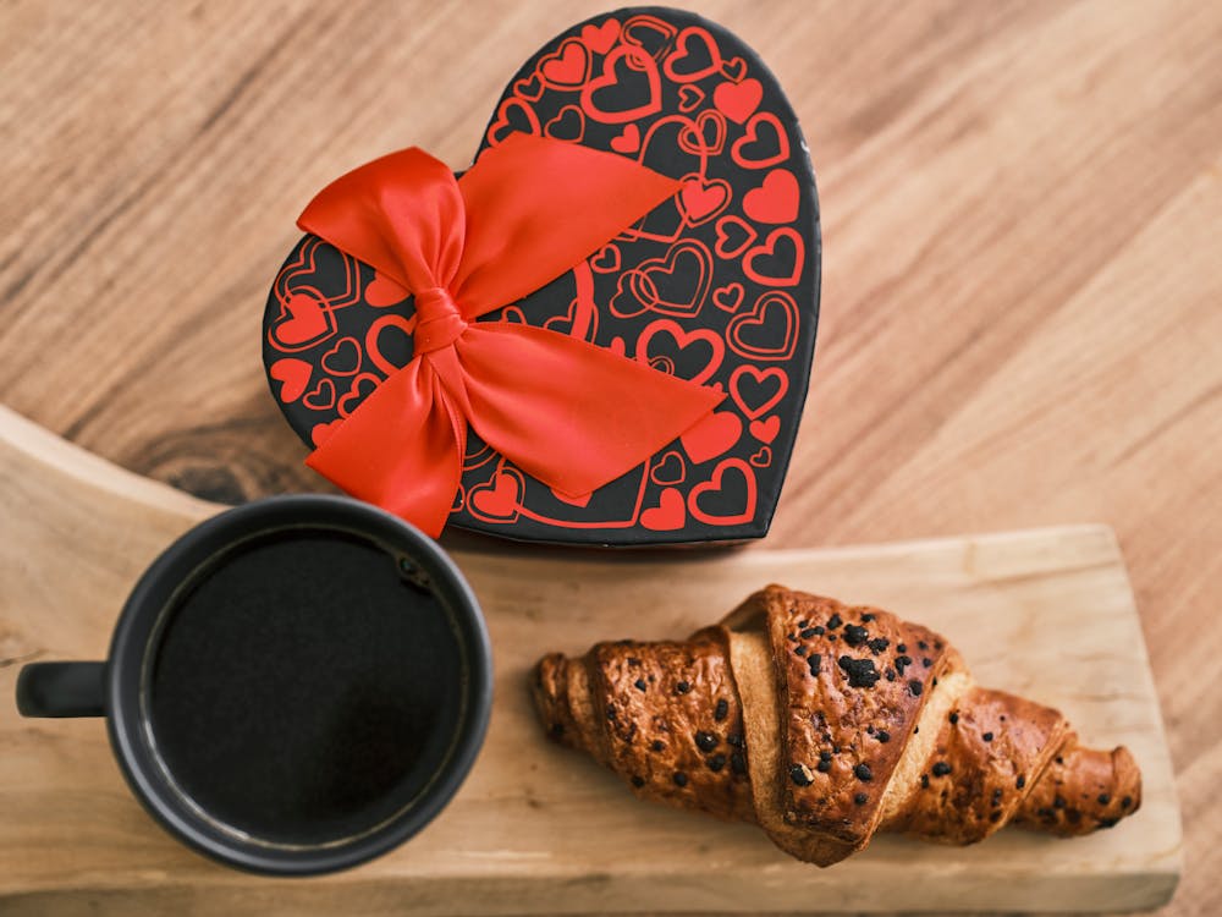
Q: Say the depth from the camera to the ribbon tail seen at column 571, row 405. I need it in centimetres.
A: It's 46.1 cm away.
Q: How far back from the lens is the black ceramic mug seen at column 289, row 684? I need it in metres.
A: About 0.417 m from the camera.
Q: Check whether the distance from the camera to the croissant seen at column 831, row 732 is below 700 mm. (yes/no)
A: yes
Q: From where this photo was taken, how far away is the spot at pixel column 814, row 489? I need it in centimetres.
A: That's 51.5 cm.
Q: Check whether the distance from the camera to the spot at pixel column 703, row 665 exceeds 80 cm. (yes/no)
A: no
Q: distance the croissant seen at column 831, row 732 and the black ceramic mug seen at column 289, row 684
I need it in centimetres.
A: The distance is about 14.4 cm.
